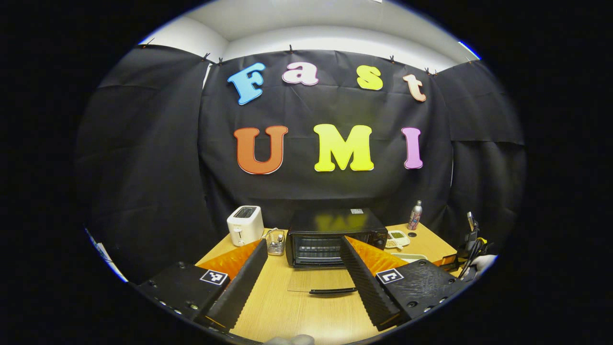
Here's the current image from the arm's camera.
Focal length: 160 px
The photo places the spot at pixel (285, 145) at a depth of 79.1 cm.
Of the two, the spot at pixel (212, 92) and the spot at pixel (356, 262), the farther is the spot at pixel (212, 92).
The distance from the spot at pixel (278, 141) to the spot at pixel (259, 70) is 56.6 cm.
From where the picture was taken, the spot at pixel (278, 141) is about 79.0 cm away.
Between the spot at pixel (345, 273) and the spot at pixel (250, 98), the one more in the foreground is the spot at pixel (345, 273).
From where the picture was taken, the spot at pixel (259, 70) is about 71.2 cm away.
